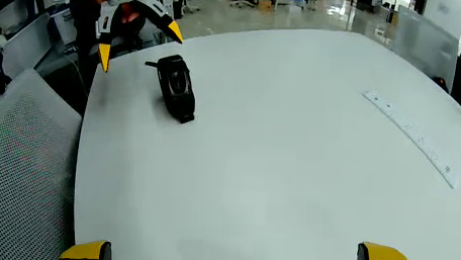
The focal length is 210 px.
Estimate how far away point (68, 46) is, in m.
0.875
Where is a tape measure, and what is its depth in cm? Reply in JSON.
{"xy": [174, 87], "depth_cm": 31.5}
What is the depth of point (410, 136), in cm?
31.4
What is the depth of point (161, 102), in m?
0.356
